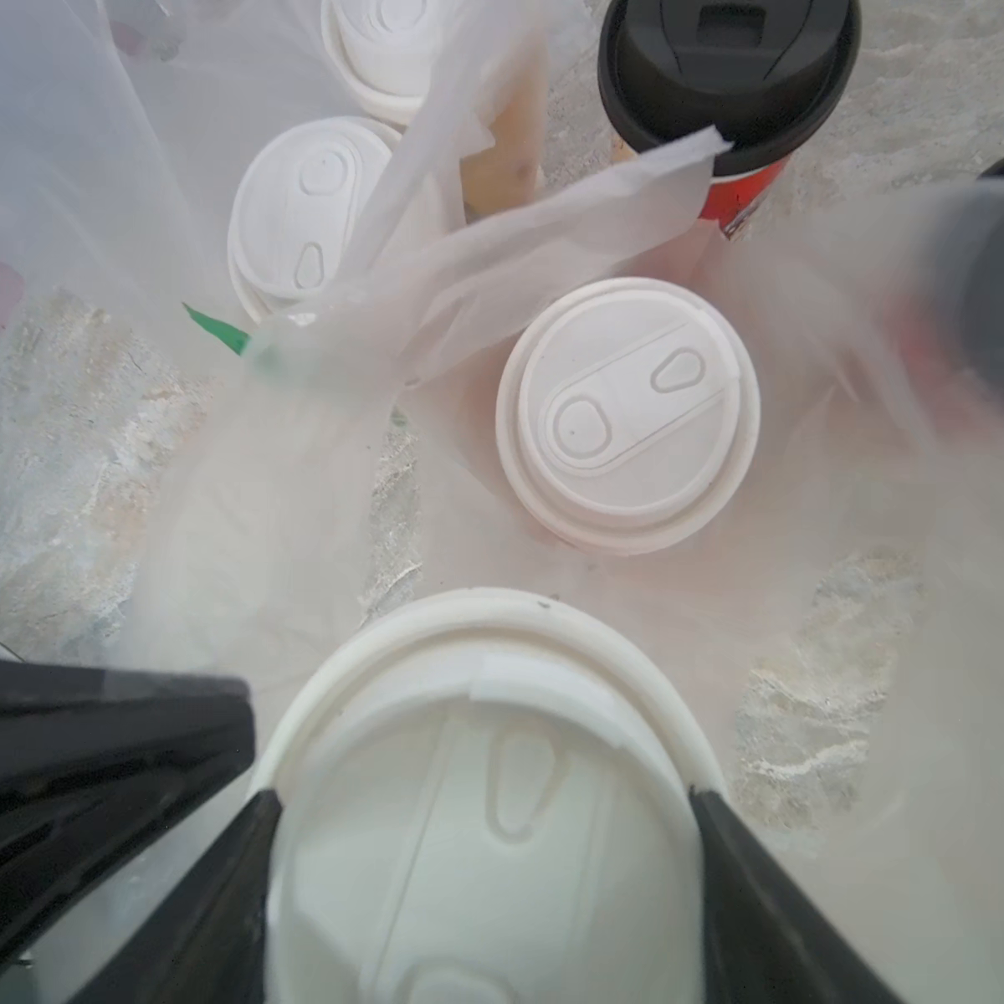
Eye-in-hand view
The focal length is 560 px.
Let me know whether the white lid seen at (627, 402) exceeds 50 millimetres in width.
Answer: Yes.
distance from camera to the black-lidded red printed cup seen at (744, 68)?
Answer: 194 millimetres.
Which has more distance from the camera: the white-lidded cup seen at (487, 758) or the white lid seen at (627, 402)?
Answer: The white lid.
